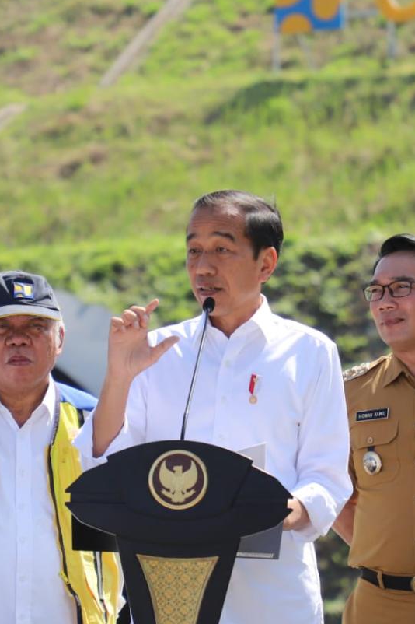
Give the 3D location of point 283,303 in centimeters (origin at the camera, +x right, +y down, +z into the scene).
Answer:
(63, -7, 2050)

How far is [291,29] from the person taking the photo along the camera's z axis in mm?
34590

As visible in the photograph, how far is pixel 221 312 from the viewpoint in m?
5.77

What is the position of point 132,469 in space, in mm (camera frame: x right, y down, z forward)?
(-142, 297, 4678)

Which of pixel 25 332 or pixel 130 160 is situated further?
pixel 130 160

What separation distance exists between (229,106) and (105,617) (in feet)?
96.8

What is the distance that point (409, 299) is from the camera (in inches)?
268

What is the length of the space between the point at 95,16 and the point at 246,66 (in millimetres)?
7667

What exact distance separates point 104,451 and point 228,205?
670 millimetres

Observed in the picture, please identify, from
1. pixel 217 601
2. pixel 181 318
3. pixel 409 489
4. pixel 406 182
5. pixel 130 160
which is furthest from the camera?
pixel 130 160

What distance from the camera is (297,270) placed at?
2116 cm

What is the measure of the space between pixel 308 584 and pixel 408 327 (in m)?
1.44

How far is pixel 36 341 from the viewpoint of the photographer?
6049 millimetres

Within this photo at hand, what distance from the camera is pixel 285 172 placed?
29807 mm

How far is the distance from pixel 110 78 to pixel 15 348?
1430 inches

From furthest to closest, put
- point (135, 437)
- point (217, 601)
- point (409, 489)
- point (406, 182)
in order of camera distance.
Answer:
point (406, 182), point (409, 489), point (135, 437), point (217, 601)

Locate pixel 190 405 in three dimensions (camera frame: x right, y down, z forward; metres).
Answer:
(-0.04, 0.22, 5.71)

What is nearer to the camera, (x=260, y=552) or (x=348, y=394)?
(x=260, y=552)

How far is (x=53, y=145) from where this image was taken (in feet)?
117

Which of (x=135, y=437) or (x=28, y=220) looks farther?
(x=28, y=220)

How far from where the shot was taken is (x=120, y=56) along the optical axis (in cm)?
4361

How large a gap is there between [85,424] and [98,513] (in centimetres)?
87

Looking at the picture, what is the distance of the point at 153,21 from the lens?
45.9 m
